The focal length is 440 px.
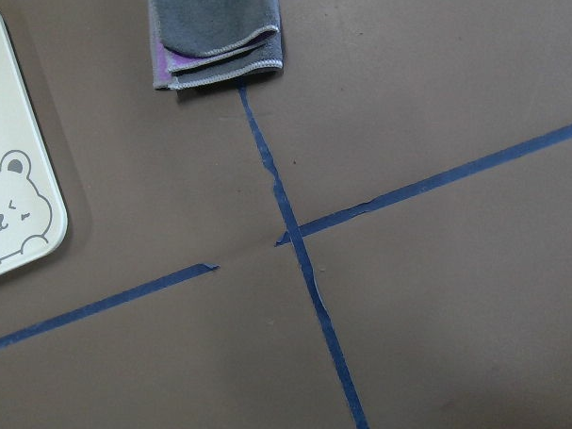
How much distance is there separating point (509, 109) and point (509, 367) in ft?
0.668

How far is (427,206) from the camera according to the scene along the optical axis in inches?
13.98

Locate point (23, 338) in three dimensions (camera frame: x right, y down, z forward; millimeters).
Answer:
(-251, 119, 418)

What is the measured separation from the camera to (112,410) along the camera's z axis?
40.0 centimetres

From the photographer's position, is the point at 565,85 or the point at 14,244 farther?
the point at 14,244

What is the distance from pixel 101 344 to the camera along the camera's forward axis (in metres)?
0.404

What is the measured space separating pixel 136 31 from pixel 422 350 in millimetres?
380

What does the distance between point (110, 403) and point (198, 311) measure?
12.0 centimetres

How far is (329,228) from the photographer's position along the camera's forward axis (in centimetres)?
36.9

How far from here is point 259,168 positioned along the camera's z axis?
0.381 metres

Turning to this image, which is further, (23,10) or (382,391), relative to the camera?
(23,10)

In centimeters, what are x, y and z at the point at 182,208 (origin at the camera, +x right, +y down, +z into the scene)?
(-9.3, -0.5, 39.3)

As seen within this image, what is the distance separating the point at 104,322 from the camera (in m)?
0.404

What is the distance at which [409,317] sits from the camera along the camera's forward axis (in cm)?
35.6

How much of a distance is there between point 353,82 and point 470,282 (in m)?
0.190

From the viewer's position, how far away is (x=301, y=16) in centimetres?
37.8

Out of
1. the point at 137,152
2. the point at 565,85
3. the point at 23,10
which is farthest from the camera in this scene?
the point at 23,10

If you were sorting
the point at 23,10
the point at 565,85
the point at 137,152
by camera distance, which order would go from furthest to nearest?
1. the point at 23,10
2. the point at 137,152
3. the point at 565,85

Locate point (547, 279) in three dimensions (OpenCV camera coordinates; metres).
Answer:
(0.204, 0.051, 0.338)

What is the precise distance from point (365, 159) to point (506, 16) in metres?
0.161

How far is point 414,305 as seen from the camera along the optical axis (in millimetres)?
355

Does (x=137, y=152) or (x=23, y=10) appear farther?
(x=23, y=10)

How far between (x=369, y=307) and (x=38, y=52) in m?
0.396
